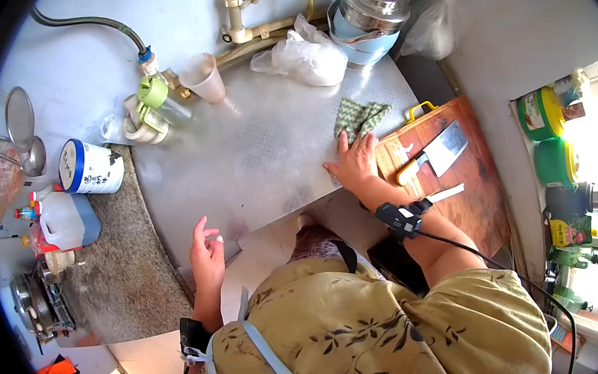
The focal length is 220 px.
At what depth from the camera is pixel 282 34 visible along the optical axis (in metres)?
0.446

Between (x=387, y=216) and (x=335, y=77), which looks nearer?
(x=387, y=216)

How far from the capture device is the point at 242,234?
0.513 m

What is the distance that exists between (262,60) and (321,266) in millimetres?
494

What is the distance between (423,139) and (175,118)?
0.650 meters

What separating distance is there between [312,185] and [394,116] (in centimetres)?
27.8

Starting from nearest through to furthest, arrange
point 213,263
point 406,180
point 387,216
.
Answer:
point 387,216 < point 213,263 < point 406,180

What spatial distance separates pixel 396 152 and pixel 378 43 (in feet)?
0.886

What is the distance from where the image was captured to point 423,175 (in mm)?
485

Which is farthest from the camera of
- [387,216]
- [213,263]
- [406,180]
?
[406,180]

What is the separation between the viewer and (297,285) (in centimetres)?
25.1

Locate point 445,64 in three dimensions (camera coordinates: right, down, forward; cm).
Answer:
(47.2, -40.8, 51.6)

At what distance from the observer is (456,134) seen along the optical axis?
19.18 inches

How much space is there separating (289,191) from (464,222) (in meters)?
0.517

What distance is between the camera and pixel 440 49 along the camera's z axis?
0.400 meters

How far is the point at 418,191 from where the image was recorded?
48.8 centimetres

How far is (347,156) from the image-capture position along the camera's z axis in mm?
447

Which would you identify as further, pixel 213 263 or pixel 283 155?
pixel 283 155

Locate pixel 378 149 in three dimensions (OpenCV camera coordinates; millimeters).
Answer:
(183, -87, 477)

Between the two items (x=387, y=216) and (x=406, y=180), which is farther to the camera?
(x=406, y=180)

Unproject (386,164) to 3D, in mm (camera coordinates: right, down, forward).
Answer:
(203, -53, 480)

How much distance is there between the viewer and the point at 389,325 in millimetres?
152

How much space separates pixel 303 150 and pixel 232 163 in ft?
0.557
